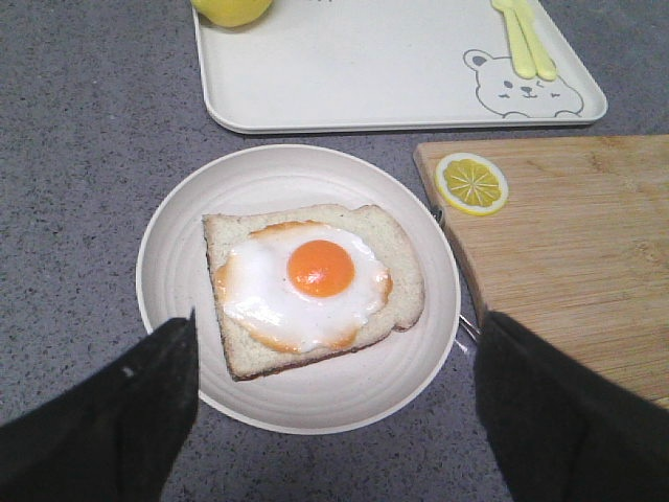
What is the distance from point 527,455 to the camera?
0.292 ft

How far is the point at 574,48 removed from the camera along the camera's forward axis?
21.97 inches

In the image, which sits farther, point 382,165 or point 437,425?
point 382,165

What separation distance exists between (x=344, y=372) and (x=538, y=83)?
0.361 meters

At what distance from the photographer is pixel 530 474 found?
0.088 m

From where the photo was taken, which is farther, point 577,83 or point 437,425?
point 577,83

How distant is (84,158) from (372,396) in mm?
253

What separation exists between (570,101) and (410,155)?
0.191m

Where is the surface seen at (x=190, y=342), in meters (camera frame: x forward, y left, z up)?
(0.102, 0.029, -0.023)

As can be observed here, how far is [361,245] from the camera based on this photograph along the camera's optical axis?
1.098 ft

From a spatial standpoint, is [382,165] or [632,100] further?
[632,100]

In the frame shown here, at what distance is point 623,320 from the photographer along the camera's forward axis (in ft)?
1.159

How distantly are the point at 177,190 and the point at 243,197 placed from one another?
0.156 ft

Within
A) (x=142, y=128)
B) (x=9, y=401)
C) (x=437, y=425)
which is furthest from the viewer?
(x=142, y=128)

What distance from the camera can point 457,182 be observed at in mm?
391

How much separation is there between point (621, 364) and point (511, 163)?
169 mm

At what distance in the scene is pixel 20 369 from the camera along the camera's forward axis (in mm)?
277

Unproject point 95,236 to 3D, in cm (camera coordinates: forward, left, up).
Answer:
(32.8, 15.3, -0.6)

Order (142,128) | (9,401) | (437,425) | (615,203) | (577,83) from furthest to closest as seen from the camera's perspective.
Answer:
(577,83) → (615,203) → (142,128) → (437,425) → (9,401)

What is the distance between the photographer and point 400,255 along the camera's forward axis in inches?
13.46

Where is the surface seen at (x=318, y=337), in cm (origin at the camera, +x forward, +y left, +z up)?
(29.6, 1.0, -6.3)

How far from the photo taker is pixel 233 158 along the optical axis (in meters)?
0.351

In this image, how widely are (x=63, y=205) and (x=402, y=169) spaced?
24.6 cm
